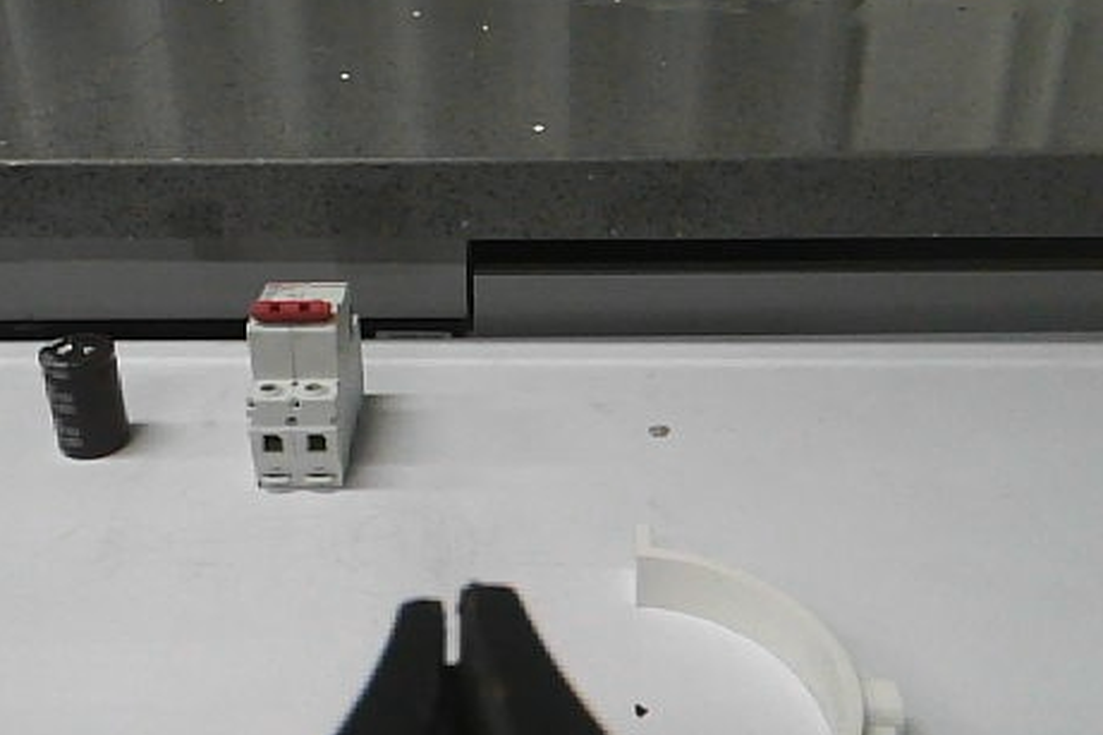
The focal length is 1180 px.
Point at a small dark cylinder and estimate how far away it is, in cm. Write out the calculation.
Position in the image: (80, 367)
Edges: (72, 335), (100, 456)
Size in pixels = √((100 − 72)² + (456 − 335)²) = 124 px
True size ≈ 5.2 cm
Depth = focal length × true size ÷ size in pixels = 1180 × 5.2 ÷ 124 = 49.5 cm
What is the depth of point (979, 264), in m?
0.56
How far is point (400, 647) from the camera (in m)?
0.10
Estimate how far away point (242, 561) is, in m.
0.43
